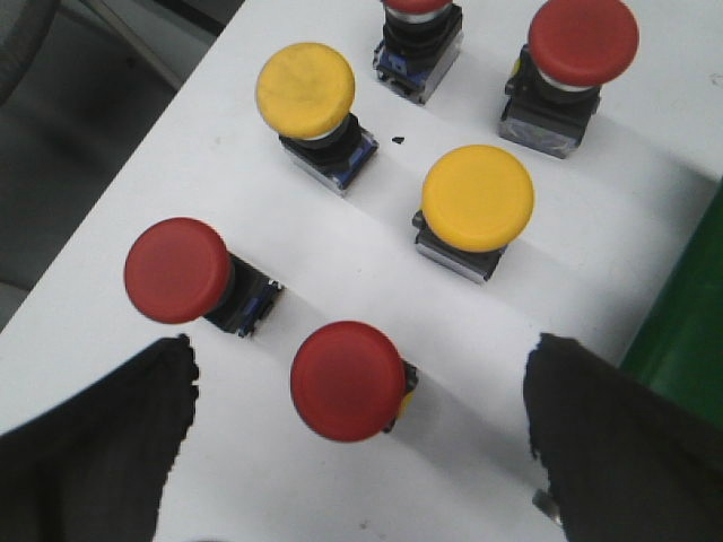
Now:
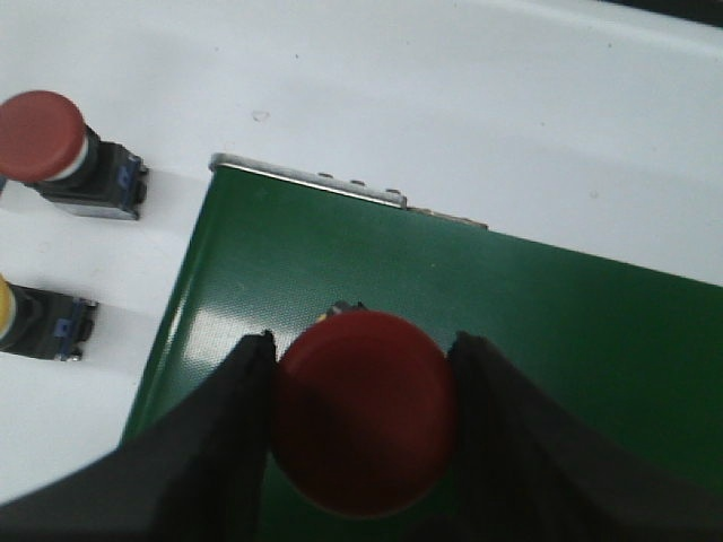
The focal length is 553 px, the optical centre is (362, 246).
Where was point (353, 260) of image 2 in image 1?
out of view
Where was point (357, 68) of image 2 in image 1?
out of view
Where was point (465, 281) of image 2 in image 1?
out of view
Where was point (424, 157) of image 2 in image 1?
out of view
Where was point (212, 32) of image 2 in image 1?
out of view
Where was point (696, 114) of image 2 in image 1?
out of view
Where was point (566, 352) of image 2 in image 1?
out of view
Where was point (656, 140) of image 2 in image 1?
out of view
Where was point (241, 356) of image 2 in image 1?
on the gripper
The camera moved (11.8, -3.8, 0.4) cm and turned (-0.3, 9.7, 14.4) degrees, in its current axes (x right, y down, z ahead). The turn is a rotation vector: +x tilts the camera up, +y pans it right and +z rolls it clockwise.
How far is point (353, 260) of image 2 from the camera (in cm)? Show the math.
In image 1: out of view, so can't triangulate
Depth by eye ≈ 22.2 cm
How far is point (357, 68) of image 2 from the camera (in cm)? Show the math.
In image 1: out of view, so can't triangulate
Depth by eye ≈ 31.9 cm
